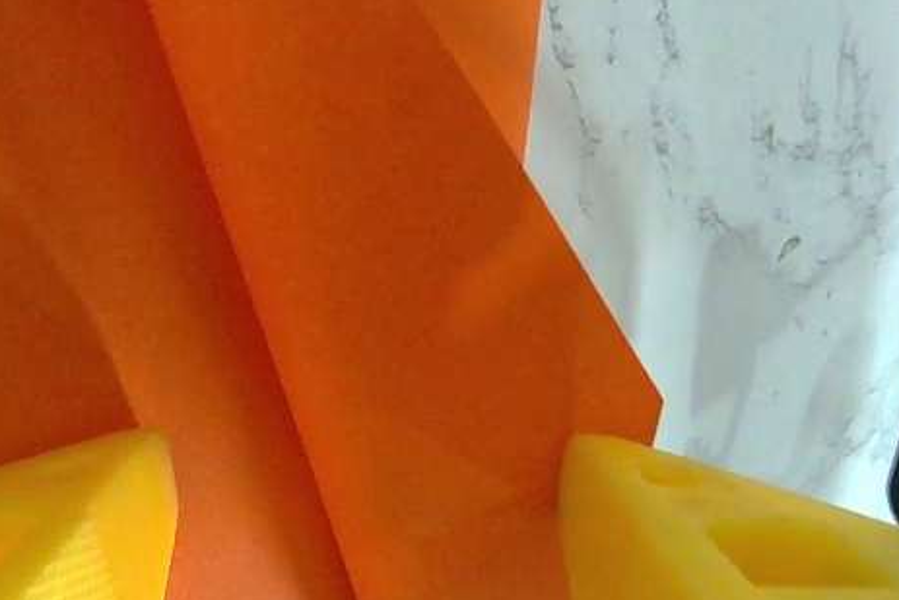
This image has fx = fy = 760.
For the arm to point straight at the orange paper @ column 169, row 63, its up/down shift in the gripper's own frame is 1.9 inches up.
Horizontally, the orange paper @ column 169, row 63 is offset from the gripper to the left.
